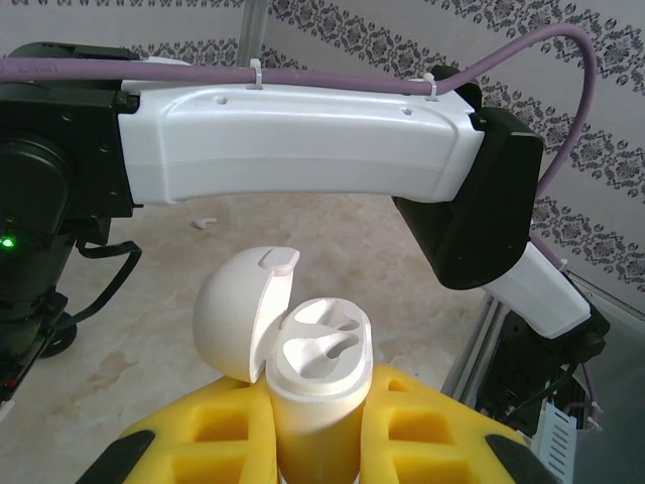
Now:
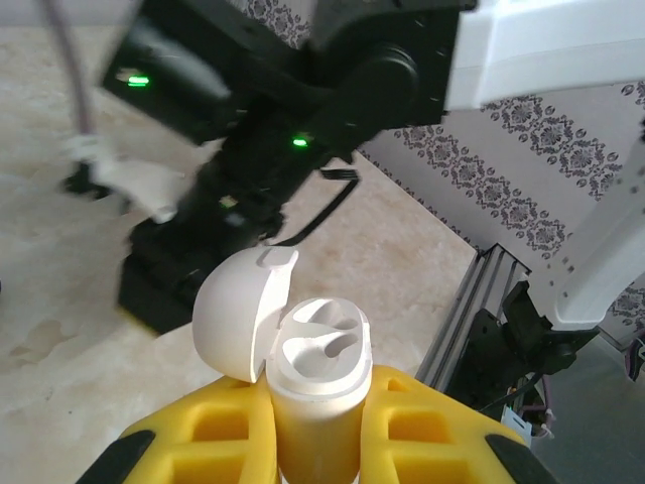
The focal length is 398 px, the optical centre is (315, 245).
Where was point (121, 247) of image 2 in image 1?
[169, 287]
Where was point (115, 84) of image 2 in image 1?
moved
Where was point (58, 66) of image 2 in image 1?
hidden
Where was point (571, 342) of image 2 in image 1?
[597, 330]
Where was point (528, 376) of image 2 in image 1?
[564, 368]
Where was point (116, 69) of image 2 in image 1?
moved
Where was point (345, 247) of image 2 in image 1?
[368, 266]
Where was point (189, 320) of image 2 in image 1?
hidden
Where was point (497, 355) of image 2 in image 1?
[526, 350]
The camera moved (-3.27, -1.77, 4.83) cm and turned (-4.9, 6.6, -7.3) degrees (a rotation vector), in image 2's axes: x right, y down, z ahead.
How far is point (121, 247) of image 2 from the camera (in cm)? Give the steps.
Match in image 1: (169, 287)
Lens distortion: small
With the camera's turn undone = (169, 287) rotated by (4.9, -6.6, 7.3) degrees = (113, 231)
Shift in y = 231 − 247 = -16 px
Pixels from centre = 231 − 245 = -14 px
Depth = (focal length × move down − pixels from centre × move ahead) / shift = (398 × (-1.77) − (-14) × 4.83) / (-16) = (-704.46 − (-67.62)) / (-16) = -636.84 / (-16) = 39.8 cm
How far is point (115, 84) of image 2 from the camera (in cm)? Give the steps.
Match in image 1: it moved, so can't triangulate
Estimated depth ≈ 18.4 cm
